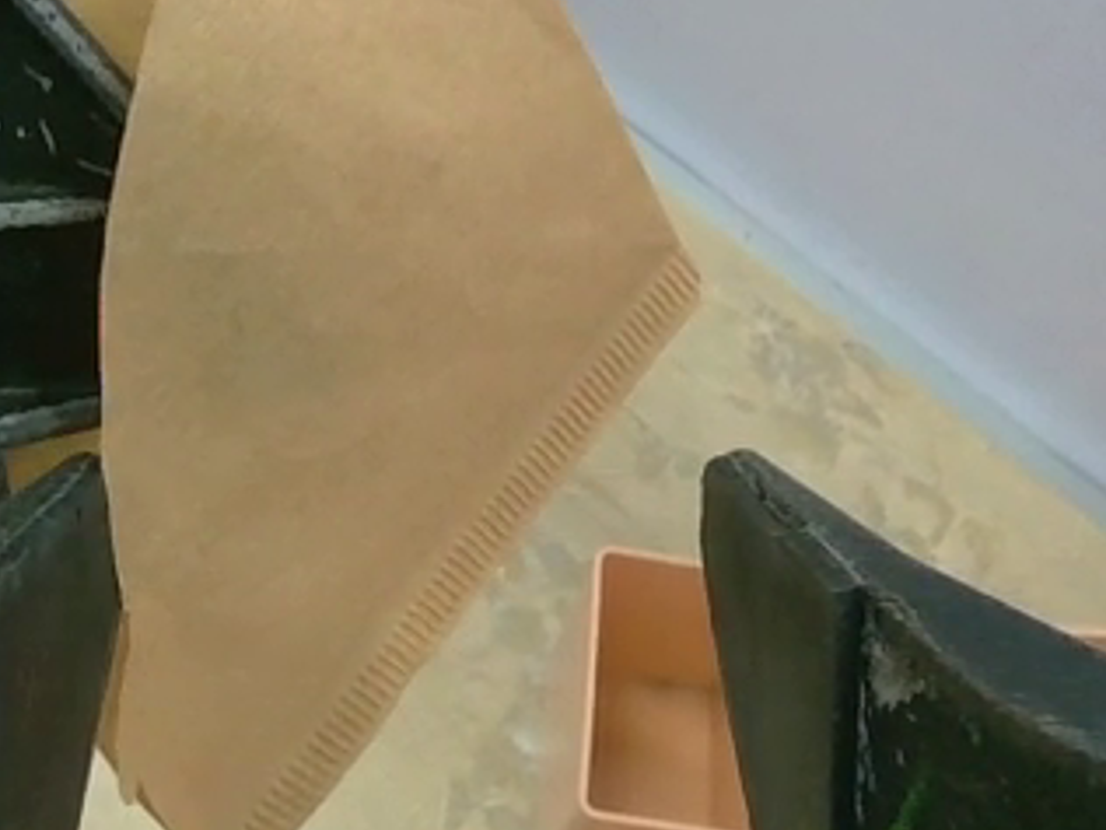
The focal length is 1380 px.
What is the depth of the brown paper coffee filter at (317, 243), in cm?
15.7
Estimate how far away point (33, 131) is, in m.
0.135
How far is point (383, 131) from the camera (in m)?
0.142
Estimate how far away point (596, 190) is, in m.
0.153
